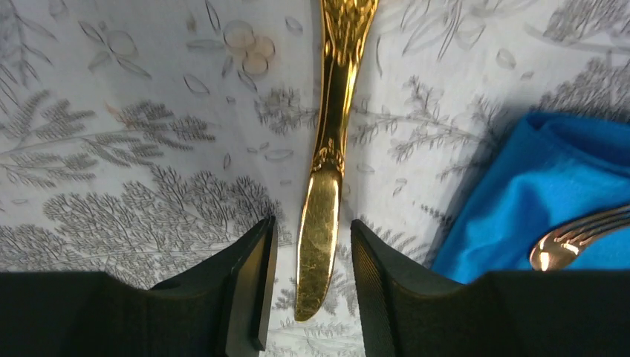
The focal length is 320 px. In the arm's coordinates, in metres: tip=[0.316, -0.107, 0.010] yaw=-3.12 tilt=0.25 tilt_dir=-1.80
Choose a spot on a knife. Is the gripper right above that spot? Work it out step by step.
Knife: pixel (342, 48)
Going straight down, the gripper lands at: (311, 222)
Gap right in the picture ~ 0.010 m
Gap up in the picture ~ 0.078 m
Picture right, in the arm's axes = (cos(yaw), sin(yaw)) = (cos(-3.12), sin(-3.12)) = (-1.000, -0.022)
Picture up, in the arm's axes = (-sin(yaw), cos(yaw)) = (0.022, -1.000)
Move = gap right * picture right + gap up * picture up = 0.010 * (-1.000, -0.022) + 0.078 * (0.022, -1.000) = (-0.008, -0.078) m
New position = tip + move = (0.316, -0.107) + (-0.008, -0.078) = (0.308, -0.185) m
Distance to move = sqrt((-0.008)**2 + (-0.078)**2) = 0.078 m
Lined up (within 0.02 m)? 0.078 >= 0.02, so no
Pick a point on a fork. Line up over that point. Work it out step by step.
Fork: pixel (561, 245)
Going straight down, the gripper lands at: (311, 222)
Gap right in the picture ~ 0.119 m
Gap up in the picture ~ -0.011 m
Picture right, in the arm's axes = (cos(yaw), sin(yaw)) = (cos(-3.12), sin(-3.12)) = (-1.000, -0.022)
Picture up, in the arm's axes = (-sin(yaw), cos(yaw)) = (0.022, -1.000)
Move = gap right * picture right + gap up * picture up = 0.119 * (-1.000, -0.022) + (-0.011) * (0.022, -1.000) = (-0.119, 0.008) m
New position = tip + move = (0.316, -0.107) + (-0.119, 0.008) = (0.197, -0.099) m
Distance to move = sqrt((-0.119)**2 + 0.008**2) = 0.119 m
Lined up before moving (within 0.02 m)? 0.119 >= 0.02, so no
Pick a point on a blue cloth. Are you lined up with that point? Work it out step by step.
Blue cloth: pixel (556, 178)
Going straight down, the gripper lands at: (311, 222)
Gap right in the picture ~ 0.084 m
Gap up in the picture ~ 0.039 m
Picture right, in the arm's axes = (cos(yaw), sin(yaw)) = (cos(-3.12), sin(-3.12)) = (-1.000, -0.022)
Picture up, in the arm's axes = (-sin(yaw), cos(yaw)) = (0.022, -1.000)
Move = gap right * picture right + gap up * picture up = 0.084 * (-1.000, -0.022) + 0.039 * (0.022, -1.000) = (-0.083, -0.041) m
New position = tip + move = (0.316, -0.107) + (-0.083, -0.041) = (0.233, -0.148) m
Distance to move = sqrt((-0.083)**2 + (-0.041)**2) = 0.093 m
Lined up (within 0.02 m)? 0.093 >= 0.02, so no
